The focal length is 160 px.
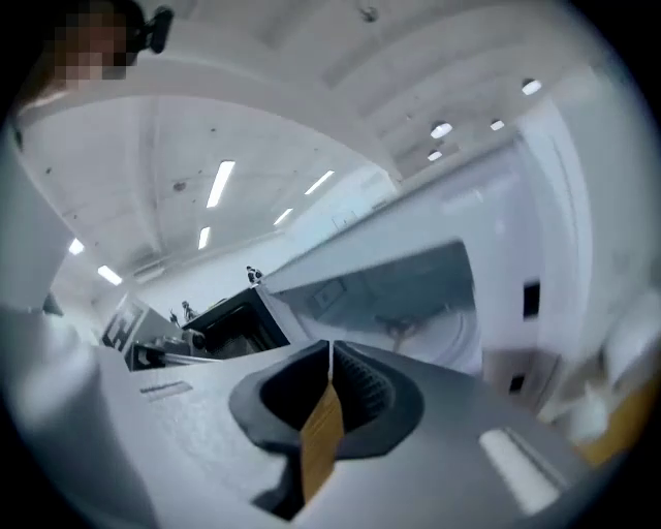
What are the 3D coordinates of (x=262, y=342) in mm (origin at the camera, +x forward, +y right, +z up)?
(261, -129, -151)

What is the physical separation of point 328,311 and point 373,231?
301 millimetres

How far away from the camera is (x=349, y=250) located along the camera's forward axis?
4.69 inches

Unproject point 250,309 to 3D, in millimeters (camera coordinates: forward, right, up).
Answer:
(246, -139, -82)

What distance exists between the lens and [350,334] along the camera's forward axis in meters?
0.333

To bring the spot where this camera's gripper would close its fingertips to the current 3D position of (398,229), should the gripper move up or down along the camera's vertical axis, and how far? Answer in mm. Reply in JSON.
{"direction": "up", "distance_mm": 74}

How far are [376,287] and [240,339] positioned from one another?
0.356 metres

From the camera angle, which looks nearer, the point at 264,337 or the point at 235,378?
the point at 235,378

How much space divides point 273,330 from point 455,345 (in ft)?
0.980

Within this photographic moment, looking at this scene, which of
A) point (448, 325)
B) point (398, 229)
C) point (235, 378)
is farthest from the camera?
point (448, 325)

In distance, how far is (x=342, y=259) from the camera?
5.04 inches

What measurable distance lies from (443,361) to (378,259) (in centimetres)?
18.2

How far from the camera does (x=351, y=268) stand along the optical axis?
12.6 centimetres

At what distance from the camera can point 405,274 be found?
1.153 feet

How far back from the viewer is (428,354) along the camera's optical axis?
0.181m

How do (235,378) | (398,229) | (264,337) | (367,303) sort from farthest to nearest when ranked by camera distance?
(367,303)
(264,337)
(398,229)
(235,378)

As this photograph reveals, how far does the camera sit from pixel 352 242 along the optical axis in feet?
0.374

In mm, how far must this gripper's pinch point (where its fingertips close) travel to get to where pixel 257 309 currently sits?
191

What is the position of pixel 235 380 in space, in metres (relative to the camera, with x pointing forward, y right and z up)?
(0.049, -0.039, -0.049)

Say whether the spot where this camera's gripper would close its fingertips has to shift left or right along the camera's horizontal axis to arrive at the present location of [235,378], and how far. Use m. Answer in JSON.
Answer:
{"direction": "left", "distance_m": 0.033}

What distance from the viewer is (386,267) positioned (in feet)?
1.257

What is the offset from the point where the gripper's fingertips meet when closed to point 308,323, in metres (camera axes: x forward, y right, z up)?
(0.208, -0.041, -0.078)

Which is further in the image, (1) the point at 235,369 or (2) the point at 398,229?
(2) the point at 398,229

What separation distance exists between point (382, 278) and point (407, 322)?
15.5 cm

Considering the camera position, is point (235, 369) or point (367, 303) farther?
point (367, 303)

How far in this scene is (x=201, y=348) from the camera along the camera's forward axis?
0.194 m

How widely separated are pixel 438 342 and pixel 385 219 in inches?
8.51
